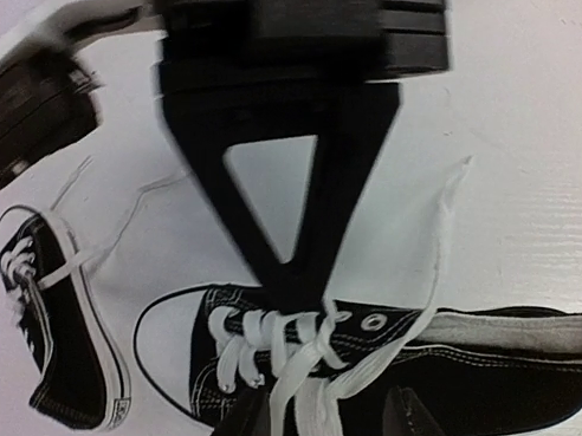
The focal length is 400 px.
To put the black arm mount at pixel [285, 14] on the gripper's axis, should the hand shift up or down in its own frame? Up.
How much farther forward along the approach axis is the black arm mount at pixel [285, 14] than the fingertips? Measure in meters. Approximately 0.020 meters.
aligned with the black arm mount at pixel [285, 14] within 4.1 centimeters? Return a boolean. false
